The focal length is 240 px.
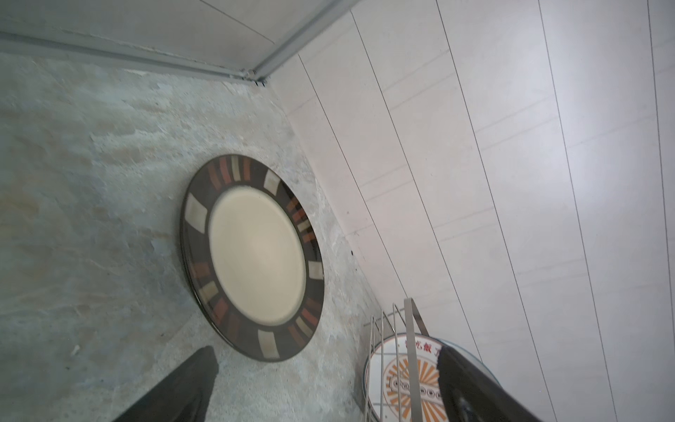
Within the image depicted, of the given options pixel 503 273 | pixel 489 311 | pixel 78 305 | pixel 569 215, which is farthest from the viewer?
pixel 489 311

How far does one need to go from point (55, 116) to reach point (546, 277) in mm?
819

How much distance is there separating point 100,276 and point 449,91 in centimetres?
56.0

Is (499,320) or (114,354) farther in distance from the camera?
(499,320)

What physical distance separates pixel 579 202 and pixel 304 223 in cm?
55.2

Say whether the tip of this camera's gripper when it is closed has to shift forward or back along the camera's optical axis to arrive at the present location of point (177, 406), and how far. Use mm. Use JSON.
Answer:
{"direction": "back", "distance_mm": 27}

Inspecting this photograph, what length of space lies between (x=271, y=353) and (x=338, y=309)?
21.9cm

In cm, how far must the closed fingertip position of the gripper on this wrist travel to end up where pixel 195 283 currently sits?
13.1

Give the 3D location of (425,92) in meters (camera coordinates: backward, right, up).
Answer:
(-0.464, 0.197, 0.244)

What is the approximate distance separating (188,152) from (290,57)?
0.35m

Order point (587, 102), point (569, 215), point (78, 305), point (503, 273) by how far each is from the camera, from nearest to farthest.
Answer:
point (78, 305) → point (587, 102) → point (569, 215) → point (503, 273)

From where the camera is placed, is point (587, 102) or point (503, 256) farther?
point (503, 256)

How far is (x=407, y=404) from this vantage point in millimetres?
365

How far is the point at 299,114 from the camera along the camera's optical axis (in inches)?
21.13

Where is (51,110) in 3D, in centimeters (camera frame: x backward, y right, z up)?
(-16.2, -19.0, 7.5)

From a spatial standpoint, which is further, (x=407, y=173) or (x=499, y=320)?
(x=499, y=320)

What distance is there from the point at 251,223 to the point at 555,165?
22.70 inches

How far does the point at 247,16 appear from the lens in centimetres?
35.5

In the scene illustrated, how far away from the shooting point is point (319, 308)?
0.33 metres

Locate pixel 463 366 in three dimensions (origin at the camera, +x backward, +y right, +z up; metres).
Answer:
(-0.081, 0.047, -0.046)

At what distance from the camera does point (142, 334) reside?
0.543ft

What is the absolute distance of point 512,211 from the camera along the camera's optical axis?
51.0cm

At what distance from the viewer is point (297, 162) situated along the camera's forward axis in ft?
1.57

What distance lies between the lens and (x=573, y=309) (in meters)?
0.56

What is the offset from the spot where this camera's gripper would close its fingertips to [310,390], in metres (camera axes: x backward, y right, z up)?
(-0.203, -0.018, -0.144)

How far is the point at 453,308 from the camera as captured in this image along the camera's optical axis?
64.2 centimetres

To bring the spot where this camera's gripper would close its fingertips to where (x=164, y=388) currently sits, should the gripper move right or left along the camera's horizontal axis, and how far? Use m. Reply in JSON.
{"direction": "left", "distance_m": 0.047}
